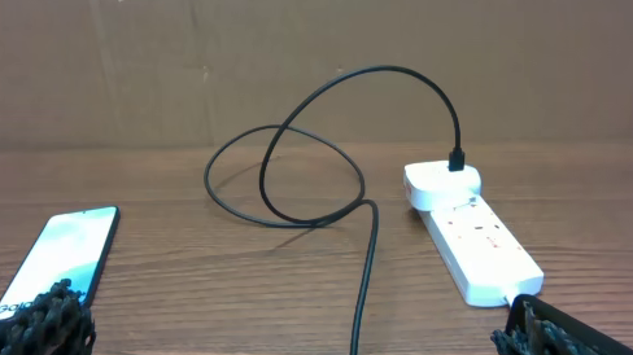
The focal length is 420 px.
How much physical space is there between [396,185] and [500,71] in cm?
23.0

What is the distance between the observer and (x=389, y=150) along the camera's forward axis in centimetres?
60.4

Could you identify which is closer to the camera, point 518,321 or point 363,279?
point 518,321

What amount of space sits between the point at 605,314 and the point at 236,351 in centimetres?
27.9

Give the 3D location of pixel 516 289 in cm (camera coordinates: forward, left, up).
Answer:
(33.3, -15.5, -8.7)

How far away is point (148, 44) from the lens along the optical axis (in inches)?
22.72

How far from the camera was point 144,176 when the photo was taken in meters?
0.56

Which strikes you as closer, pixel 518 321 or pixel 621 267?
pixel 518 321

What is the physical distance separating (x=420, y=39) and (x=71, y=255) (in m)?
0.48

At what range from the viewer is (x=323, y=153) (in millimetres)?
603

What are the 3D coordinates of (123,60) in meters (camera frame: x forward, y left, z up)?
(0.588, 0.277, 0.169)

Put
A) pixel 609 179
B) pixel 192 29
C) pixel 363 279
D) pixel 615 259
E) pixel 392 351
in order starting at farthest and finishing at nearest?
pixel 192 29
pixel 609 179
pixel 615 259
pixel 363 279
pixel 392 351

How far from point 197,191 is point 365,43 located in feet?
0.97

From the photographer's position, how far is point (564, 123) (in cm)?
61.1

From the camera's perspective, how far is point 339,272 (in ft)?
1.25

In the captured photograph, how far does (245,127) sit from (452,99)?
303 millimetres

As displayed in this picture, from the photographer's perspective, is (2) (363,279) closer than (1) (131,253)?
Yes

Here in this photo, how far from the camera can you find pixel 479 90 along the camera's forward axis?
0.59 metres

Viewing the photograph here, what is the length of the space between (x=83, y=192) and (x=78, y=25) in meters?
0.24

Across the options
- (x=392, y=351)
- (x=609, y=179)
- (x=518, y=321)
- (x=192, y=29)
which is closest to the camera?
(x=518, y=321)

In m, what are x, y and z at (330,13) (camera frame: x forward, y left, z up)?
(0.549, -0.018, 0.217)

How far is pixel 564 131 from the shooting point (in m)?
0.62

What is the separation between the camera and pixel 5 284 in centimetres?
37.7
